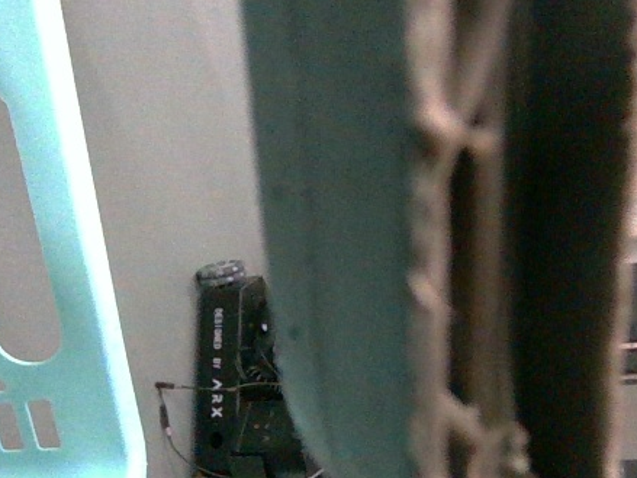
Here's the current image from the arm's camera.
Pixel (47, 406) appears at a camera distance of 22.8 centimeters.
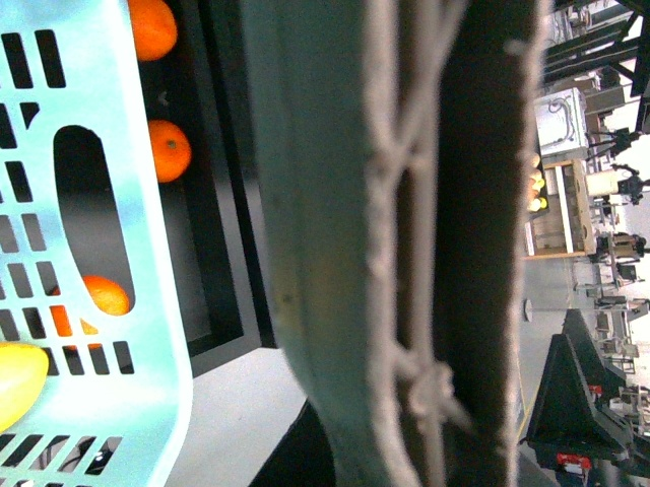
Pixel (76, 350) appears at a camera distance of 24.2 centimeters.
